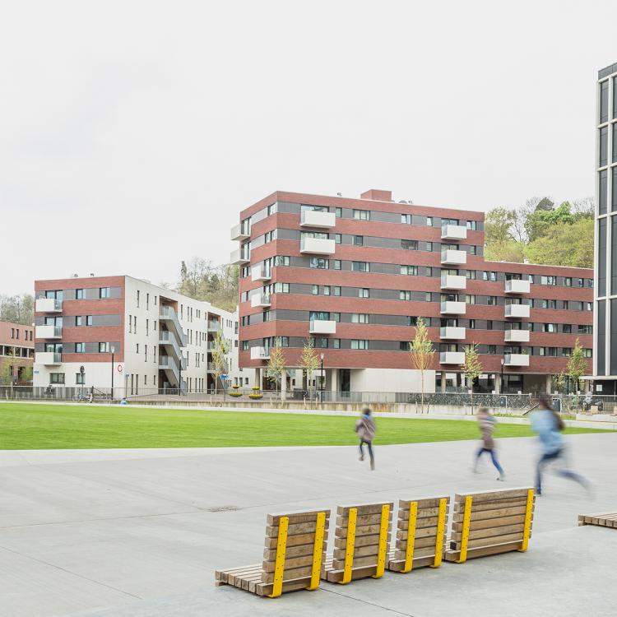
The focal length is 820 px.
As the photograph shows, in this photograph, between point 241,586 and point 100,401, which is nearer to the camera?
point 241,586

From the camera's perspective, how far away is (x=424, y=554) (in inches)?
352

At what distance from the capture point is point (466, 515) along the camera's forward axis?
9297 mm

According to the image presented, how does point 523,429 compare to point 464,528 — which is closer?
point 464,528

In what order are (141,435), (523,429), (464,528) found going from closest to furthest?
(464,528) < (141,435) < (523,429)

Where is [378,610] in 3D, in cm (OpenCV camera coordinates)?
(62, 268, 727)

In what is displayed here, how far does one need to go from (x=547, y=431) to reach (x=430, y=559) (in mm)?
6585

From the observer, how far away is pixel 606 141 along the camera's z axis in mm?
65188

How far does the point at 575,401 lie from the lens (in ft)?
184

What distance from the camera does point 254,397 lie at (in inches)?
3066

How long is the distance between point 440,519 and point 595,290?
198ft

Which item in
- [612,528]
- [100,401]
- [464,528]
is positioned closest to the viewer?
[464,528]

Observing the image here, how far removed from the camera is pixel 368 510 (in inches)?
334

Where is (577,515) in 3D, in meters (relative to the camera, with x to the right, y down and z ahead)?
(4.10, 3.15, 12.43)

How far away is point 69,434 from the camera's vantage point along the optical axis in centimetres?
2881

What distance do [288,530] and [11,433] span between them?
911 inches

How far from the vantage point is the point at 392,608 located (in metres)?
7.33

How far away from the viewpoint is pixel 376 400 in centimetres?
7450

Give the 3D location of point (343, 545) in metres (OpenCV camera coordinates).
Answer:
(0.35, 2.38, 8.23)

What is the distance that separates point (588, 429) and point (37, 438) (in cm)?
3014

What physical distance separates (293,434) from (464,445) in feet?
24.3

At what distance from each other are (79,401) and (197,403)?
11.3 meters

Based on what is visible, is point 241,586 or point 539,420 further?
point 539,420
